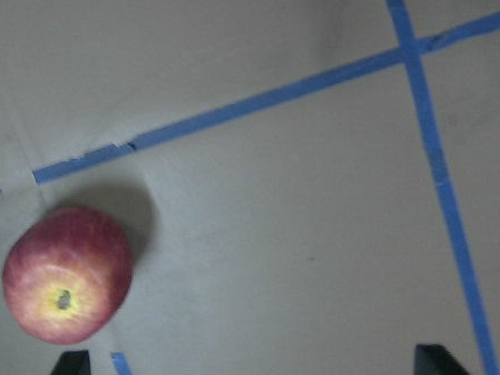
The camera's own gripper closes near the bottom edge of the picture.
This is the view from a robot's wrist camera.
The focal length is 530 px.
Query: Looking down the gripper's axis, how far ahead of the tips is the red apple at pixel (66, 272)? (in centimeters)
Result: 13.3 cm or so.
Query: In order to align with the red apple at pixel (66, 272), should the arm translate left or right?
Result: Left!
